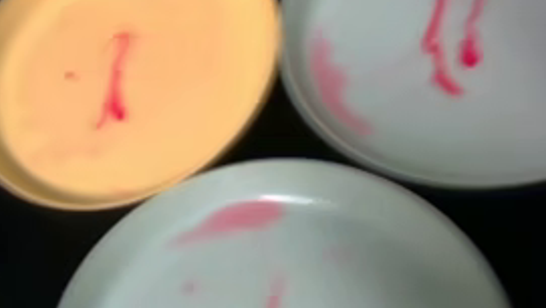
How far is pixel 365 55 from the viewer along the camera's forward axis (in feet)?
1.131

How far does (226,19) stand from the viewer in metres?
0.371

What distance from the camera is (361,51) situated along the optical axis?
346mm

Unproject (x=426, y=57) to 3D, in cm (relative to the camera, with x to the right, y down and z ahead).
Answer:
(6.9, -4.5, 33.5)

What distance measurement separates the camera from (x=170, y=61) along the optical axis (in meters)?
0.367

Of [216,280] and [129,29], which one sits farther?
[129,29]

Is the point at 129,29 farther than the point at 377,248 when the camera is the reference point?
Yes

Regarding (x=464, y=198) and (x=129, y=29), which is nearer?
(x=464, y=198)

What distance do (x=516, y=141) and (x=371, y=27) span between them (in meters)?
0.092

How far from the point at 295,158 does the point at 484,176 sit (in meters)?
0.085

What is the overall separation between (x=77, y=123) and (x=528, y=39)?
8.82 inches

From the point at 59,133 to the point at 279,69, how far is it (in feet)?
0.414

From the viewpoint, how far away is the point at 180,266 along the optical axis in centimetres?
30.7

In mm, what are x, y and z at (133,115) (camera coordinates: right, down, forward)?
(-77, -21, 356)

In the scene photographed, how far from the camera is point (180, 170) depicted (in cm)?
33.0

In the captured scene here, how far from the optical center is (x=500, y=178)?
11.42 inches

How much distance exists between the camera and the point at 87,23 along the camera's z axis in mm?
390

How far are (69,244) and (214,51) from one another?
131 millimetres

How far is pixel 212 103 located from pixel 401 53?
0.094 metres

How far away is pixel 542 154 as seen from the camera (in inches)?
11.57

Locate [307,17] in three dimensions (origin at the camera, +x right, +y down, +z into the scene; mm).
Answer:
(15, -70, 357)
